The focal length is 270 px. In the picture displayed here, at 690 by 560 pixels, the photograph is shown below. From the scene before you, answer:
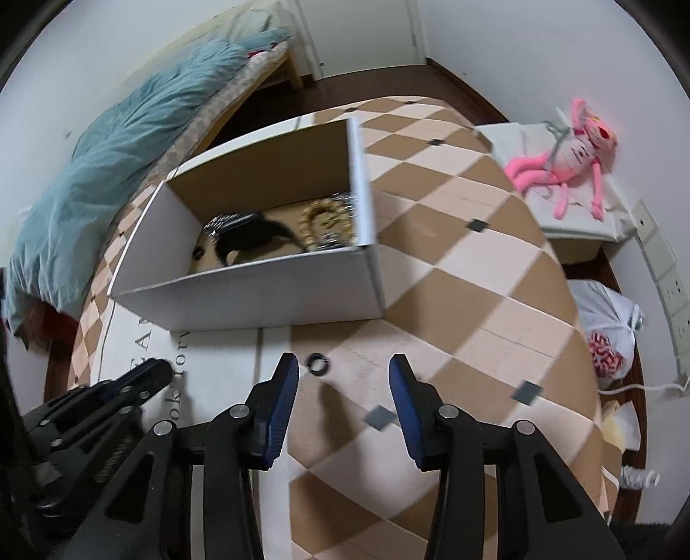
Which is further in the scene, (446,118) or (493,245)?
(446,118)

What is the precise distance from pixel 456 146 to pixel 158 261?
0.296 m

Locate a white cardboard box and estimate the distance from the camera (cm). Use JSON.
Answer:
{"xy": [258, 297], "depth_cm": 13.3}

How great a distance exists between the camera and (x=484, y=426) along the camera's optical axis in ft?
0.237

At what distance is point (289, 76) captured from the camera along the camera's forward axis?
1.538 metres

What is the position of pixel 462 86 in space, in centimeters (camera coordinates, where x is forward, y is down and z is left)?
(110.2, -122.9, -71.3)

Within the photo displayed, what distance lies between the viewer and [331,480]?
119 mm

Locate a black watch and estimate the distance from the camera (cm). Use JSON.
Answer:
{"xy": [250, 237], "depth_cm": 19.3}

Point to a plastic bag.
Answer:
(608, 328)

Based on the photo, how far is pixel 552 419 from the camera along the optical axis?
3.86 inches

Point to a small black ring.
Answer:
(317, 363)

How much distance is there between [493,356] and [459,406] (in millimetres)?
34

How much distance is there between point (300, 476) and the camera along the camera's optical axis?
12.3 centimetres

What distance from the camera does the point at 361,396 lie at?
0.139 metres

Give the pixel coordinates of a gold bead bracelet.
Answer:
[319, 224]

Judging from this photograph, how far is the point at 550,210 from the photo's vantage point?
433 mm

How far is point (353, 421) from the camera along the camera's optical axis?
13.3 cm

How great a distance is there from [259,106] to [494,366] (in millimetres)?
2203

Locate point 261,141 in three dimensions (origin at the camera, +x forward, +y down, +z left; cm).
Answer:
(16.7, -11.3, 6.1)

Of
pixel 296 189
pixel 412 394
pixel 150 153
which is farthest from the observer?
pixel 150 153

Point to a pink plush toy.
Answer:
(569, 151)

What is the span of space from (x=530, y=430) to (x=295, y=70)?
2.311m

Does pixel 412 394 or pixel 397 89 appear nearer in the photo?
pixel 412 394
